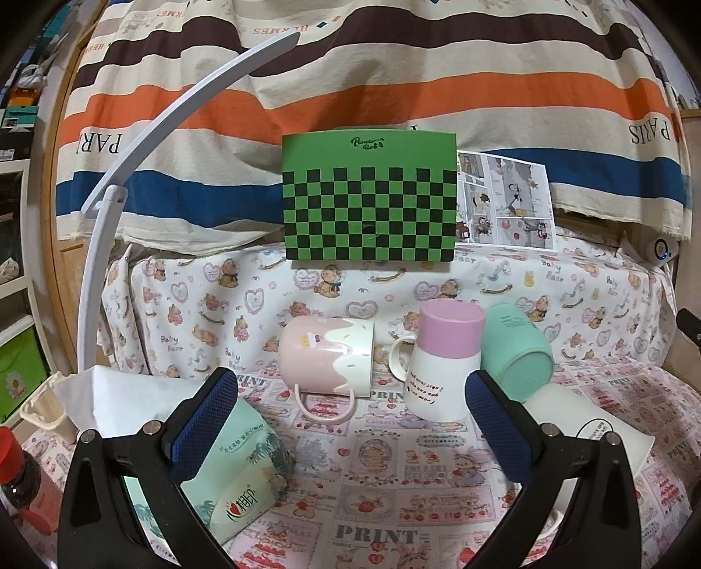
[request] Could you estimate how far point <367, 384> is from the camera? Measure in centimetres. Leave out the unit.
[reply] 24.5
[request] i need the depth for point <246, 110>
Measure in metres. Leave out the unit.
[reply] 0.272
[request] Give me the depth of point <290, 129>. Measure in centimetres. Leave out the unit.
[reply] 30.0
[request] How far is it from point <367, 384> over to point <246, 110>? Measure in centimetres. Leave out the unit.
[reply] 35.5
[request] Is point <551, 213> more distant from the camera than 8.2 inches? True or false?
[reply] true
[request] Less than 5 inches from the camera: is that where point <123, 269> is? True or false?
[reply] false
